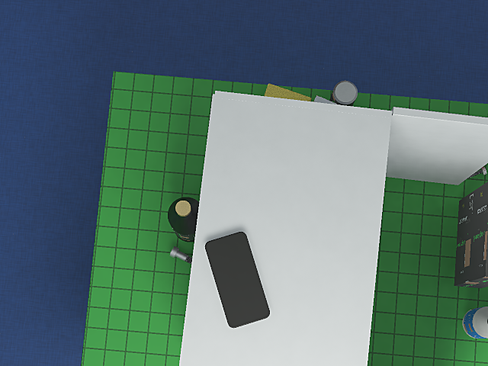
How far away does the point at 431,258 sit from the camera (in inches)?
93.87

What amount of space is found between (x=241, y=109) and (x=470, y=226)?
69.0 cm

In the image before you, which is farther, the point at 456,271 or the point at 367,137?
the point at 456,271

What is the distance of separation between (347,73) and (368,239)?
4.728ft

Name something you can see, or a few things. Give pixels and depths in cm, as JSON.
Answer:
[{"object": "phone", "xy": [237, 280], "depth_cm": 175.3}, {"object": "can", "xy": [344, 94], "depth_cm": 230.3}]

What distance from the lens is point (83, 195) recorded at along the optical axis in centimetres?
309.0

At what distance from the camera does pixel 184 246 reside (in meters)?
2.386

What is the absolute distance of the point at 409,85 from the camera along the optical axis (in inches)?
123.78

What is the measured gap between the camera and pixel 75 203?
3.087m

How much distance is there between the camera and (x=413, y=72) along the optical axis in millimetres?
3150

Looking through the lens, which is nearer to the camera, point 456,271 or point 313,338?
point 313,338

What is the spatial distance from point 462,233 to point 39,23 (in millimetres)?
1487

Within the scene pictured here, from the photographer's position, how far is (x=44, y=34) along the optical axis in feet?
10.378

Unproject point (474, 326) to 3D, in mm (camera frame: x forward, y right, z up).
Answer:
(2246, 484, -302)

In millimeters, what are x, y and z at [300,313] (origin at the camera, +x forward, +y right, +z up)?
(1753, 92, -214)

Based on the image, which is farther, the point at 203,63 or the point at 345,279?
the point at 203,63

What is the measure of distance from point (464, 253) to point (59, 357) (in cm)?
127.9

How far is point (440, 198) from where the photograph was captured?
2405 millimetres
